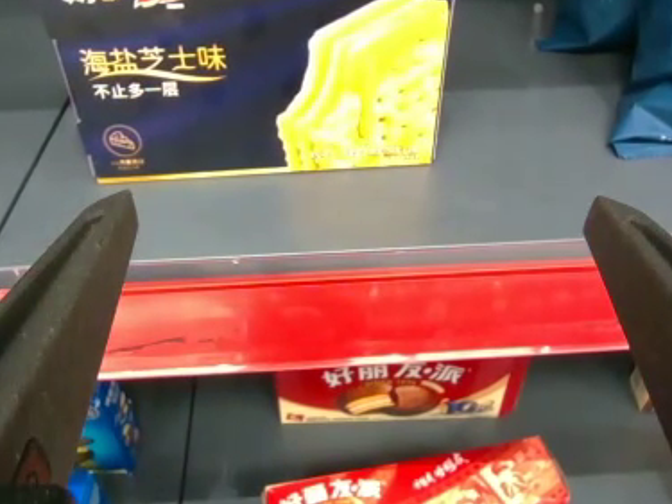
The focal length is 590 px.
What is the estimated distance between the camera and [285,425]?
2.092 feet

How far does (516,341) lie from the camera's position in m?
0.26

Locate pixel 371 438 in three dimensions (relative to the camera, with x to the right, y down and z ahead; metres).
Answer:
(0.038, 0.197, 0.626)

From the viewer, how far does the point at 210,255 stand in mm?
238

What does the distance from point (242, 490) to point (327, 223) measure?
0.43 meters

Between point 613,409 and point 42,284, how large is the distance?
0.68 m

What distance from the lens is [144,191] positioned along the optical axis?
0.27 m

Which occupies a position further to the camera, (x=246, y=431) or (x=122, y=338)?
(x=246, y=431)

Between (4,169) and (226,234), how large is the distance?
0.416 ft

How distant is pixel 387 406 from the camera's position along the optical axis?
2.065ft

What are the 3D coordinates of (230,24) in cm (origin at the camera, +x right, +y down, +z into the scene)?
(-4.5, -9.7, 24.4)

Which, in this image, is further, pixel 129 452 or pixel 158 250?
pixel 129 452

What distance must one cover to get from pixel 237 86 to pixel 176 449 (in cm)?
47.6

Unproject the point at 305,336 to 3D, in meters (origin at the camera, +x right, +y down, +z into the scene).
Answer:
(-0.013, 0.035, 0.247)

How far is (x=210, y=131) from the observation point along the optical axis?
0.882 feet

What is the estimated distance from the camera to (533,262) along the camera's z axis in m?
0.24

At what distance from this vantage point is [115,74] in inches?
9.86

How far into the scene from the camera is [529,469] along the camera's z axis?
49.6 centimetres

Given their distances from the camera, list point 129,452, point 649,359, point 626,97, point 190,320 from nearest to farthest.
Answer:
point 649,359 → point 190,320 → point 626,97 → point 129,452

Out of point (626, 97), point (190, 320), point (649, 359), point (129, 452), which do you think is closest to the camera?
point (649, 359)

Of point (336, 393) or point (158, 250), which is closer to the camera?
point (158, 250)

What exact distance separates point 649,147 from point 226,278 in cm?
21.4

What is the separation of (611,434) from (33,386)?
668 millimetres
